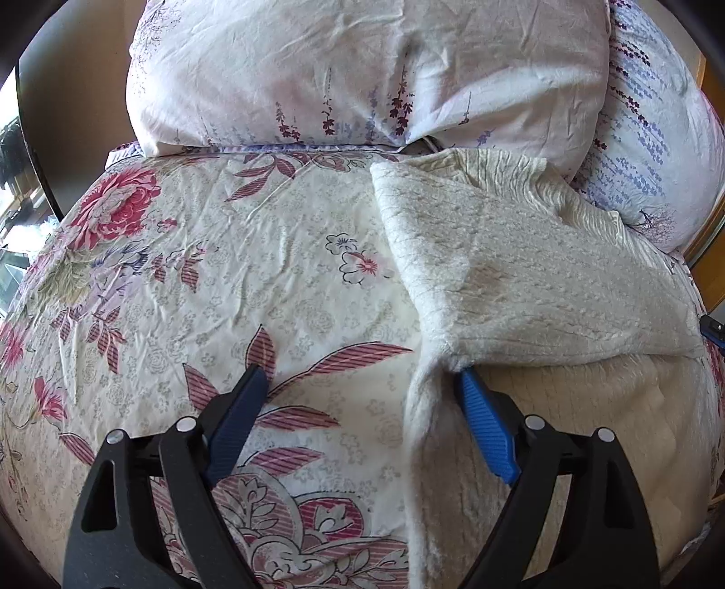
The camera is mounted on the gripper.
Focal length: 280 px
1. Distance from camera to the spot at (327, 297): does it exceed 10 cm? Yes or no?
Yes.
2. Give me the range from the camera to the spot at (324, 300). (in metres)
About 0.142 m.
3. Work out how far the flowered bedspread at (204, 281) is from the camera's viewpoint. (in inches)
About 5.6 in.
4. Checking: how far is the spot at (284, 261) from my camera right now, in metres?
About 0.154 m.
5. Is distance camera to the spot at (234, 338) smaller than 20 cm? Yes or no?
Yes.
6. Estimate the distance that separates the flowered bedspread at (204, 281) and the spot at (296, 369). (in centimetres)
About 7.7 cm.
